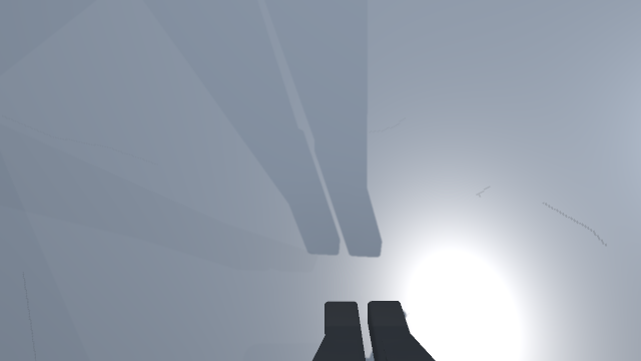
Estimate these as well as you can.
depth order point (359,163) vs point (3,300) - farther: point (3,300)
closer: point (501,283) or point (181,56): point (181,56)
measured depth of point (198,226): 0.133 metres
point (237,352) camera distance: 0.152 metres
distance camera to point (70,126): 0.122 metres
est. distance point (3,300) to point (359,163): 0.123 metres
